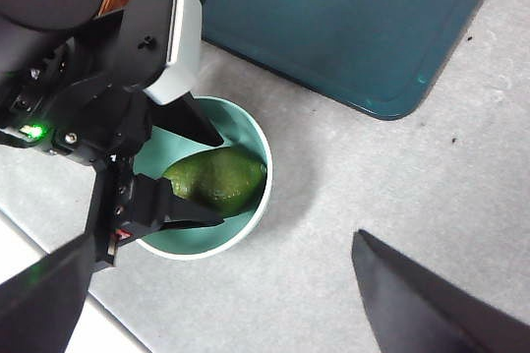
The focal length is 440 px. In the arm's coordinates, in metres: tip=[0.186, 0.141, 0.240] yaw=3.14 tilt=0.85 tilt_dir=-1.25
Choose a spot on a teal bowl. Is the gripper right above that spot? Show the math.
Teal bowl: pixel (186, 244)
Spot straight below the gripper: (327, 303)
Error right in the picture ~ -0.091 m
Error up in the picture ~ 0.039 m
Picture right, in the arm's axes = (cos(yaw), sin(yaw)) = (cos(3.14), sin(3.14)) = (-1.000, 0.002)
Picture up, in the arm's axes = (-sin(yaw), cos(yaw)) = (-0.002, -1.000)
Move = error right * picture right + error up * picture up = -0.091 * (-1.000, 0.002) + 0.039 * (-0.002, -1.000) = (0.091, -0.039) m
Target = tip + move = (0.186, 0.141) + (0.091, -0.039) = (0.277, 0.102) m
Length of the move = sqrt(0.091**2 + (-0.039)**2) = 0.099 m
Lined up (within 0.02 m)? 0.099 >= 0.02, so no
